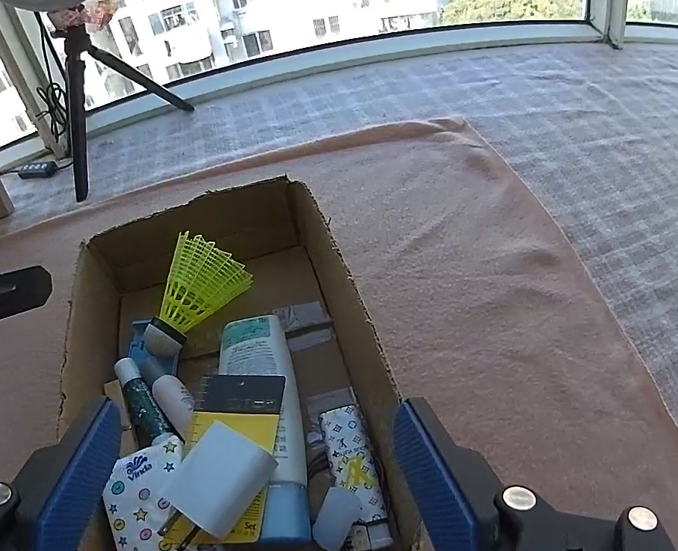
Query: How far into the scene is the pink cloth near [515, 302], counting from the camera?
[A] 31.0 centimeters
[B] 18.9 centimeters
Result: A
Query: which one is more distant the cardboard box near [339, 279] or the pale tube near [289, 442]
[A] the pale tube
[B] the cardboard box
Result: B
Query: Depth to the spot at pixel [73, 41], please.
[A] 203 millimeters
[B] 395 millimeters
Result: B
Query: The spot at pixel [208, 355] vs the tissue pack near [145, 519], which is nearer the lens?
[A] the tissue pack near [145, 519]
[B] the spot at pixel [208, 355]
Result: A
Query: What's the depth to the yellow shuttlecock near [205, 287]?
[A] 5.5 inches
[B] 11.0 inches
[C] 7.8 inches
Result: B
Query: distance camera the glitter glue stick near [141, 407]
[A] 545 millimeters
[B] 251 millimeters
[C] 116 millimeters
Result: B
